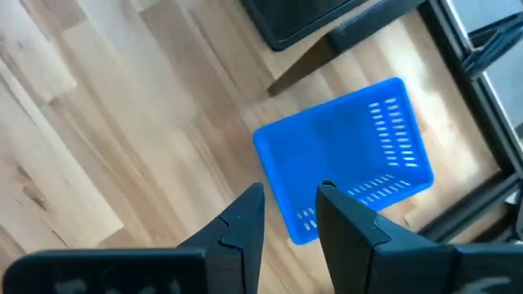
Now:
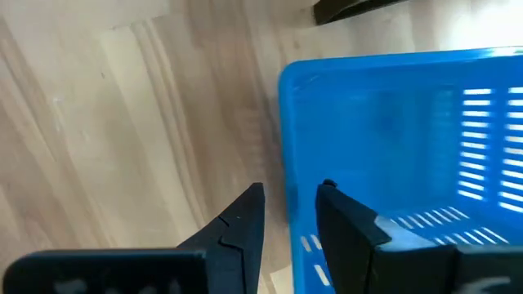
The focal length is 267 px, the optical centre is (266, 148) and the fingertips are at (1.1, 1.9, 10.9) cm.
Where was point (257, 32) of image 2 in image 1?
[243, 111]
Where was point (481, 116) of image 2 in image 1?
[383, 120]
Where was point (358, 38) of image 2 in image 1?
[298, 98]
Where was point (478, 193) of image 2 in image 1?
[394, 161]
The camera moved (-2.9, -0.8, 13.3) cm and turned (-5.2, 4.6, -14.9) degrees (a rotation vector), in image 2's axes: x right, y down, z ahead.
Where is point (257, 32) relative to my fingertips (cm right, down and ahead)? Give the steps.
Same point in image 1: (243, 111)
Lens distortion: small
Corrected for the turn = (243, 111) rotated by (5.2, -4.6, 14.9) degrees = (235, 78)
Shift in y = 78 - 32 = 46 px
Pixels from centre = 78 - 148 = -70 px
Depth = (focal length * move down - pixels from centre * move ahead) / shift = (267 * (-0.8) - (-70) * 13.3) / 46 = (-213.6 - (-931)) / 46 = 717.4 / 46 = 15.6 cm
Right of the camera = (x - centre x) * depth / focal length = (257 - 266) * 15.6 / 267 = -0.5 cm
Down from the camera = (y - centre y) * depth / focal length = (32 - 148) * 15.6 / 267 = -6.8 cm
Offset = (right, down, depth) - fingertips = (-0.5, -6.8, 15.6) - (1.1, 1.9, 10.9) = (-1.6, -8.7, 4.7) cm
Between the fingers? no
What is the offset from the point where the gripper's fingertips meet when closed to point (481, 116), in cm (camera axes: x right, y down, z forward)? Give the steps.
Same point in image 1: (383, 120)
Lens distortion: small
Corrected for the turn = (383, 120) rotated by (5.2, -4.6, 14.9) degrees = (366, 125)
Shift in x = 366 - 481 = -115 px
Pixels from centre = 366 - 266 = 100 px
Depth = (focal length * move right - pixels from centre * move ahead) / shift = (267 * (-2.9) - 100 * 13.3) / (-115) = (-774.3 - 1330) / (-115) = -2104.3 / (-115) = 18.3 cm
Right of the camera ≈ 15.0 cm
Down from the camera ≈ -2.2 cm
Offset = (right, down, depth) - fingertips = (15.0, -2.2, 18.3) - (1.1, 1.9, 10.9) = (13.9, -4.1, 7.4) cm
Between the fingers? no
